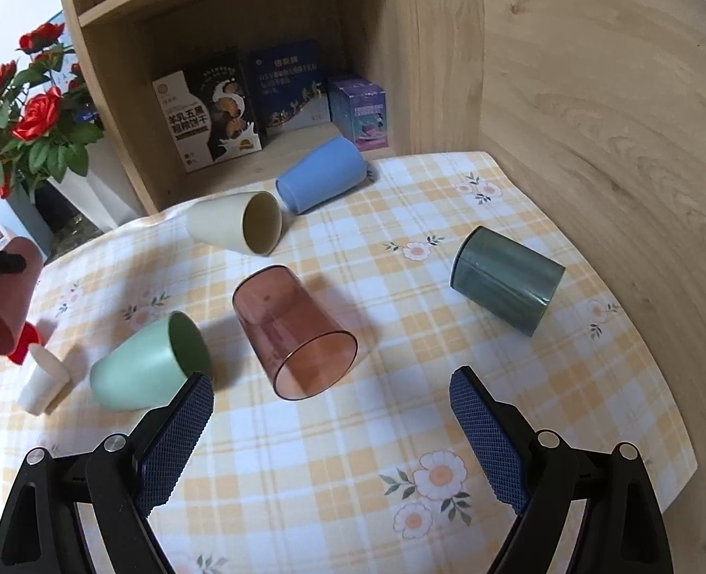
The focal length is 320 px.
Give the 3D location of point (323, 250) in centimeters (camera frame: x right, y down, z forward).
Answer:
(-3.2, -4.0, 35.0)

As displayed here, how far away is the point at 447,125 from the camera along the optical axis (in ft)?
1.456

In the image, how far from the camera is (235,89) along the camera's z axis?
1.595 ft

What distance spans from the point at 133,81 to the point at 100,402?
47.3 centimetres

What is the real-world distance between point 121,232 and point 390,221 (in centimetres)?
41.3

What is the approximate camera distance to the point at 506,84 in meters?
0.348

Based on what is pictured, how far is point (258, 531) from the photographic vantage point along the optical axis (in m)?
0.170

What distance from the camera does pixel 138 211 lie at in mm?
433

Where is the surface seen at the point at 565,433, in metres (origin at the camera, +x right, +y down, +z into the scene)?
(0.175, 0.116, 0.197)

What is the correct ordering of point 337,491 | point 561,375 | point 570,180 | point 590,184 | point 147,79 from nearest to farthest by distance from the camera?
point 337,491 → point 561,375 → point 590,184 → point 570,180 → point 147,79

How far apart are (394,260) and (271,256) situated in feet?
0.448

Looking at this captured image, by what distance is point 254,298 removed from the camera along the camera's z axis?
236mm

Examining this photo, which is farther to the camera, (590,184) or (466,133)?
(466,133)

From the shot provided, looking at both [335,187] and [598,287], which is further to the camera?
[335,187]

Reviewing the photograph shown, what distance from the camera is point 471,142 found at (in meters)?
0.475

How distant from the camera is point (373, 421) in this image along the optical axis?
0.225m

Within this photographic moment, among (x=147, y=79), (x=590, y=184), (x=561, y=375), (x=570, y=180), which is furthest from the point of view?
(x=147, y=79)

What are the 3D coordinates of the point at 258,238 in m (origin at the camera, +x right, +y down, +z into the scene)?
(-0.107, -0.055, 0.349)

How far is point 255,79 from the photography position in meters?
0.534

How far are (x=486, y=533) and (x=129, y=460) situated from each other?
221 millimetres

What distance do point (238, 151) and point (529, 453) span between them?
66.7 centimetres

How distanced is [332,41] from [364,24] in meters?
0.182

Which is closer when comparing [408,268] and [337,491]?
[337,491]
